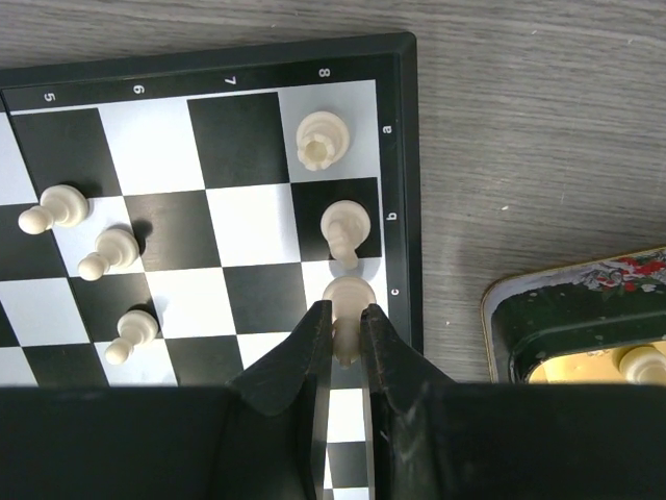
### Pixel (47, 252) is how far from the camera? Answer in centimeters.
18.2 centimeters

### the depth at pixel (531, 88)? Answer in centimeters.
16.1 centimeters

### Depth check: which is nearer the camera, pixel (370, 396) or pixel (659, 275)?
pixel (370, 396)

### What's the camera's distance to pixel (76, 182)? Answer in centimeters.
17.0 centimeters

### Distance between pixel (441, 210) and pixel (659, 275) please
Answer in centimeters.
8.5 centimeters

